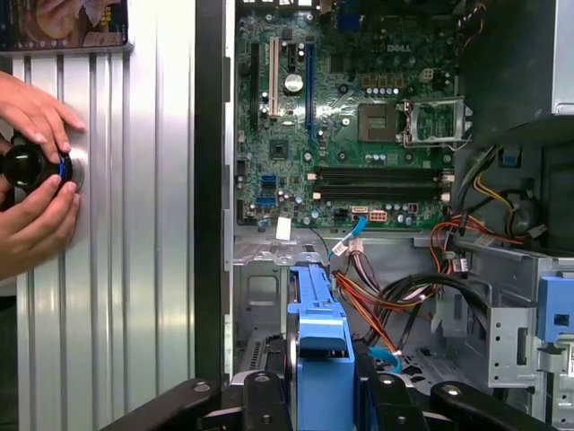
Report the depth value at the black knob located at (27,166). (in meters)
0.388 meters.
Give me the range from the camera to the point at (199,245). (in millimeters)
254 millimeters.
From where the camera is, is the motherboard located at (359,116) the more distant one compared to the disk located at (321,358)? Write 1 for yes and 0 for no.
1
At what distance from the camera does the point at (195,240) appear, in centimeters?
25.4 centimeters.
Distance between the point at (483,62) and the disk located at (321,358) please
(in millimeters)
361 millimeters.
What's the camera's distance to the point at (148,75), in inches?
16.7 inches.
